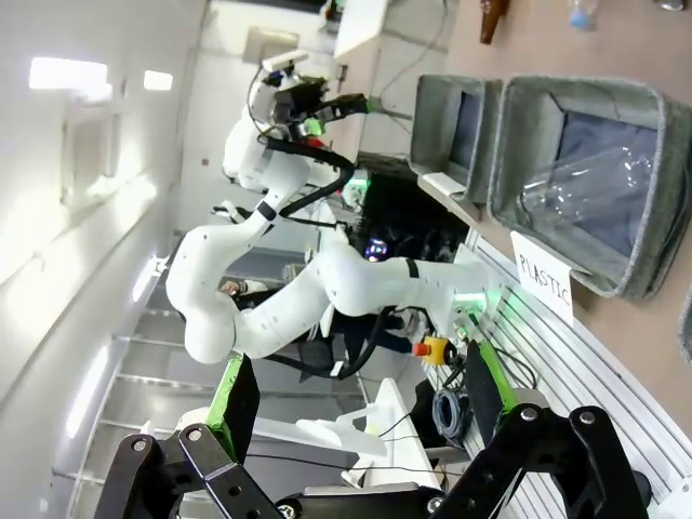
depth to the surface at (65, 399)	247 centimetres
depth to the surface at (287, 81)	63 centimetres
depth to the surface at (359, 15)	193 centimetres
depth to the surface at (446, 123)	84 centimetres
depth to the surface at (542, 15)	55 centimetres
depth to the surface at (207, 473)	8 centimetres
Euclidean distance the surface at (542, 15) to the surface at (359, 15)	172 centimetres
